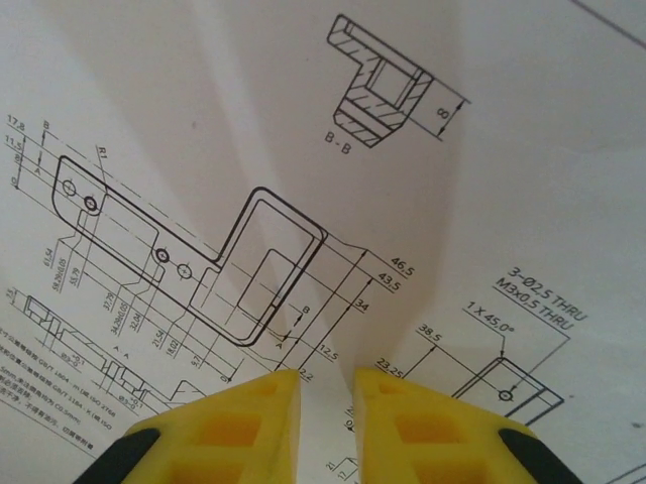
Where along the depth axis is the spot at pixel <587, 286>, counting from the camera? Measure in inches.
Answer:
2.8 inches from the camera.
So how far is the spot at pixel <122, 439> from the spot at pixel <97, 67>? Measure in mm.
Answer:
That's roughly 73 millimetres.
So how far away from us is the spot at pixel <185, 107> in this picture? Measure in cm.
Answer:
8.0 centimetres.
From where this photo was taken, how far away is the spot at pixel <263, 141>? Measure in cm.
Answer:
7.8 centimetres or so.
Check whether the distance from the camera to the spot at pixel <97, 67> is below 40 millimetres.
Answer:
nope
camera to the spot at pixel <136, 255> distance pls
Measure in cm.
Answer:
The spot at pixel <136, 255> sits about 9.7 centimetres away.
